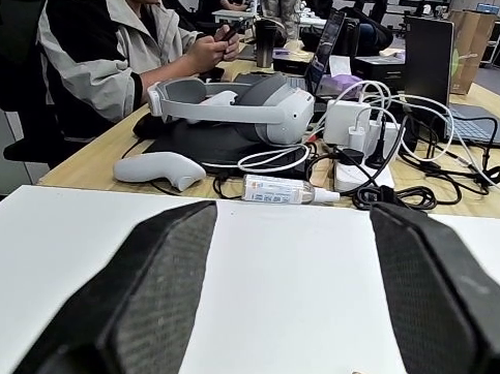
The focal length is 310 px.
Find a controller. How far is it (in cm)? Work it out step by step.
Pixel: (143, 167)
Edge pixels: (118, 162), (205, 176)
Size in pixels = √((205 − 118)² + (176 − 162)²) = 88 px
Real size ≈ 12.7 cm
Distance = focal length × real size ÷ size in pixels = 310 × 12.7 ÷ 88 = 44.7 cm
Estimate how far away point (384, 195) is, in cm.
45.4
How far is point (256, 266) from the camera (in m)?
0.346
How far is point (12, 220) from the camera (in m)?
0.374
